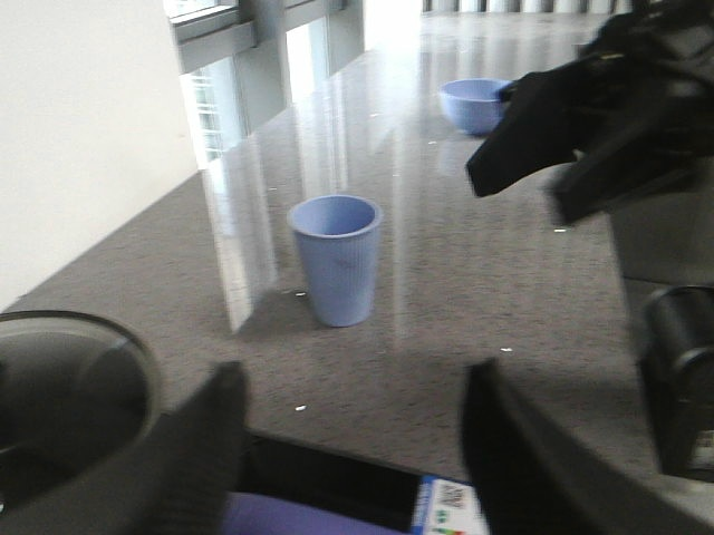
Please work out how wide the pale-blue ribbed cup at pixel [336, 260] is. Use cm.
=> 7.1 cm
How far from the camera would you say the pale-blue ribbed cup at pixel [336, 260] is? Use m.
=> 0.484 m
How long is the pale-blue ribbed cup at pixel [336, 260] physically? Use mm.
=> 127 mm
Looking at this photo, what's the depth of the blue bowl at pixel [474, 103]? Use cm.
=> 91.6 cm
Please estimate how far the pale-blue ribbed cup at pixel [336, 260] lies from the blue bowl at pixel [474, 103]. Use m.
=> 0.542 m
